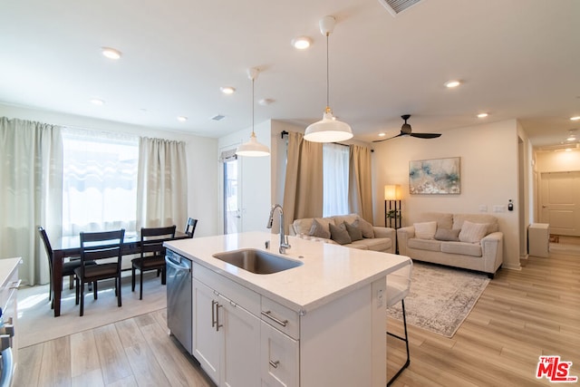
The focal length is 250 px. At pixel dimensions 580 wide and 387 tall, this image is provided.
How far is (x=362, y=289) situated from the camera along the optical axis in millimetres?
1457

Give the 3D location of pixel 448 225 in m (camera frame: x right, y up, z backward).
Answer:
(3.14, -0.63, -4.98)

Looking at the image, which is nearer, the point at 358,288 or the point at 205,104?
the point at 358,288

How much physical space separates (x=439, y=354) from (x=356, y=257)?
1236mm

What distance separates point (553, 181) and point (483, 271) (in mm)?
6384

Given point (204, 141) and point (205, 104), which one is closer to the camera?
point (205, 104)

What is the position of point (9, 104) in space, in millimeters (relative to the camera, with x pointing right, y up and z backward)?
(-4138, 1310, -3699)

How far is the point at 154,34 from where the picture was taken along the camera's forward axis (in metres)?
2.05

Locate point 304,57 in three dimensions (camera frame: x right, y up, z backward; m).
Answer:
(0.14, 1.30, -2.40)

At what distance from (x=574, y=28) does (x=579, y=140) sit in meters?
6.21

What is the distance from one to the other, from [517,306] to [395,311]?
4.95ft

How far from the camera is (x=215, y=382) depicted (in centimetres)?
177

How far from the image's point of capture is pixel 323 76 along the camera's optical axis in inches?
110

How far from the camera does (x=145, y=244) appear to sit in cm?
348

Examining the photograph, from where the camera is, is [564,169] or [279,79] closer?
[279,79]

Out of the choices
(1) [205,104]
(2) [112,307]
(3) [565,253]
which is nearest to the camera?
(2) [112,307]

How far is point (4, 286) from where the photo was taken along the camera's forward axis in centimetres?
142

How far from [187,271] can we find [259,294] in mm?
1022

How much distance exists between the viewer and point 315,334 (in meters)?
1.18

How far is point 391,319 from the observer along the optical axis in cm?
276

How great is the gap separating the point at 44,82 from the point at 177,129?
2.22 m

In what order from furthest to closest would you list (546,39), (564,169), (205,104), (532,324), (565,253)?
(564,169), (565,253), (205,104), (532,324), (546,39)

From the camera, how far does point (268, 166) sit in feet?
14.4
